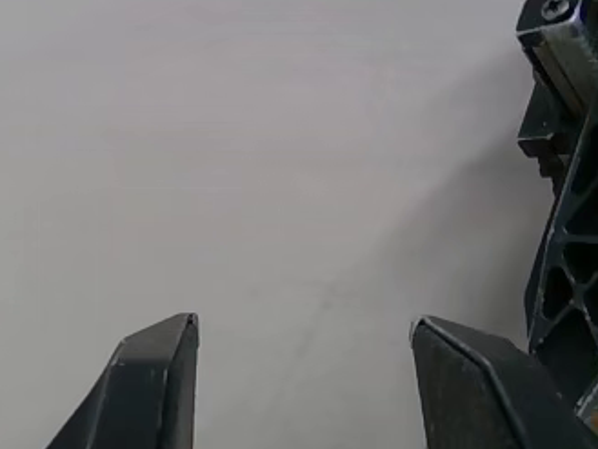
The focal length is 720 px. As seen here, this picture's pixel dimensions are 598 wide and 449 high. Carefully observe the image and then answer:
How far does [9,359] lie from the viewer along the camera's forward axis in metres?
0.18

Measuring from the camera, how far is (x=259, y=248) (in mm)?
213

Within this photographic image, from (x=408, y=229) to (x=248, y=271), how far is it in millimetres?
51

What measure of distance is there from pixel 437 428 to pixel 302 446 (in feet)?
0.24

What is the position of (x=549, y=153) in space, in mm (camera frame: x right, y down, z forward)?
(60, -17, 179)

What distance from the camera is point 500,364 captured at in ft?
0.26

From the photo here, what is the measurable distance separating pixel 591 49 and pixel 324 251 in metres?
0.09

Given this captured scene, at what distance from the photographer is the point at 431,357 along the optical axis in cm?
9.3

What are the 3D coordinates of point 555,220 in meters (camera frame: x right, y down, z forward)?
(0.049, 0.000, 0.143)

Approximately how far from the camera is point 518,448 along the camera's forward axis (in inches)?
2.64

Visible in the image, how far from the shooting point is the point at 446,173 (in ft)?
0.79

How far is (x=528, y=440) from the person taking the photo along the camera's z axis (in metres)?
0.07

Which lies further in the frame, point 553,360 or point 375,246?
point 375,246

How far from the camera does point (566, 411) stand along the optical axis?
0.07m

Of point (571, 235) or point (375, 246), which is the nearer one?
point (571, 235)

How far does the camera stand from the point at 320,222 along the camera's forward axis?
0.728 feet

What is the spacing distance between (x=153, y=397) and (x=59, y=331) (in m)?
0.13

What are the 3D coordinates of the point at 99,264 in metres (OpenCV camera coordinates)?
(-0.058, 0.012, 0.206)

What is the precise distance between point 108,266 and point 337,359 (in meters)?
0.07

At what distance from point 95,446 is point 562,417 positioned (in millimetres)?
45
